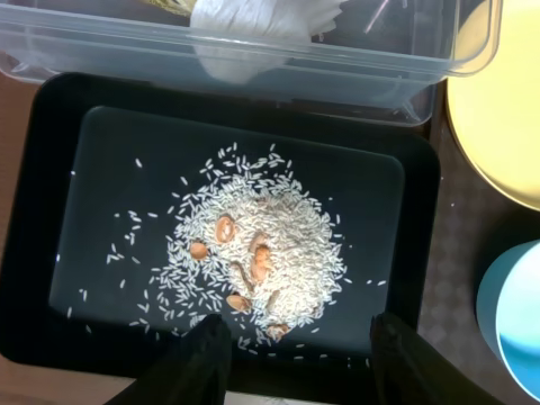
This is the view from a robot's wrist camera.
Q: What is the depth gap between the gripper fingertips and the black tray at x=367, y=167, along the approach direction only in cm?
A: Estimated 19.5 centimetres.
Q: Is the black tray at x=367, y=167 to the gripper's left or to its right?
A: Right, as far as I can tell.
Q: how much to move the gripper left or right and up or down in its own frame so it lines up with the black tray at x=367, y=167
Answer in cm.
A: Move the gripper 5.5 centimetres right and 2.7 centimetres down.
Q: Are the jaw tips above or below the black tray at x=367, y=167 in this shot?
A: The jaw tips appear below the black tray at x=367, y=167 in the shot.
